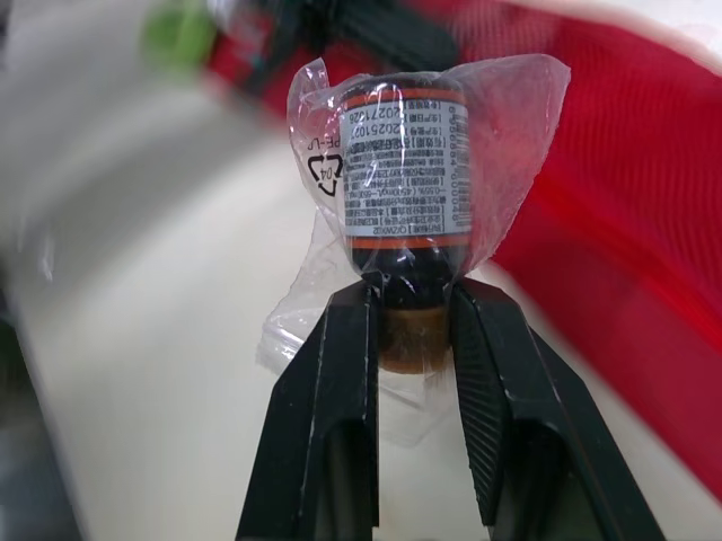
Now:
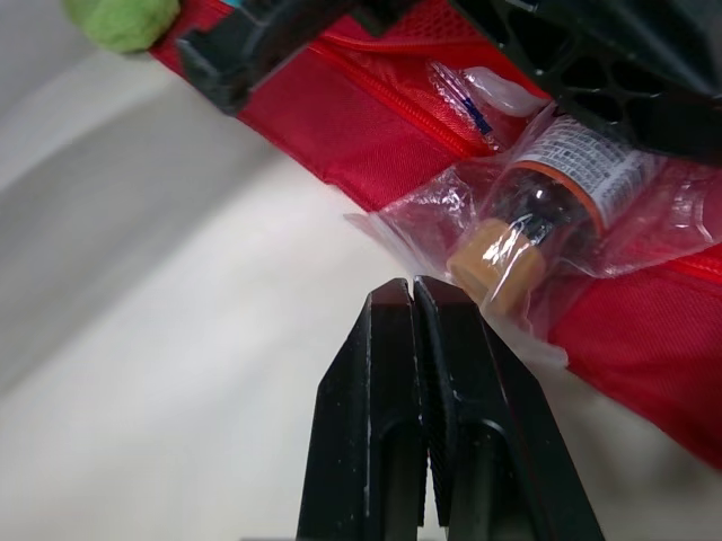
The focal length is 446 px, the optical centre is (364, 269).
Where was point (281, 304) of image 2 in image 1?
[264, 257]
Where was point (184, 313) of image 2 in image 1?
[207, 269]
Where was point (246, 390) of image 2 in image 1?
[245, 303]
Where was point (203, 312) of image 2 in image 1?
[218, 267]
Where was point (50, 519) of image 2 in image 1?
[136, 379]
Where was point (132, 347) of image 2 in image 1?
[176, 290]
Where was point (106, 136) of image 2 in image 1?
[149, 174]
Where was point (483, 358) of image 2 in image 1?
on the gripper
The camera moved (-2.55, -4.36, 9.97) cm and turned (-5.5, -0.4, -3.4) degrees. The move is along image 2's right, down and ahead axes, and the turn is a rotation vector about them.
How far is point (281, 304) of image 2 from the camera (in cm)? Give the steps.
Match in image 1: (264, 257)
Lens distortion: small
Without the rotation = (264, 257) rotated by (5.5, 0.4, 3.4) degrees = (269, 208)
Disparity in y = 208 - 304 = -96 px
Pixels from centre = 208 - 269 = -61 px
Depth = (focal length * move down - pixels from centre * move ahead) / disparity = (446 * (-4.36) - (-61) * 9.97) / (-96) = (-1944.56 - (-608.17)) / (-96) = -1336.39 / (-96) = 13.9 cm
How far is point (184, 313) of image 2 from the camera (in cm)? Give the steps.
Match in image 1: (207, 269)
Lens distortion: small
Without the rotation = (207, 269) rotated by (5.5, 0.4, 3.4) degrees = (211, 217)
Disparity in y = 217 - 313 = -96 px
Pixels from centre = 217 - 269 = -52 px
Depth = (focal length * move down - pixels from centre * move ahead) / disparity = (446 * (-4.36) - (-52) * 9.97) / (-96) = (-1944.56 - (-518.44)) / (-96) = -1426.12 / (-96) = 14.9 cm
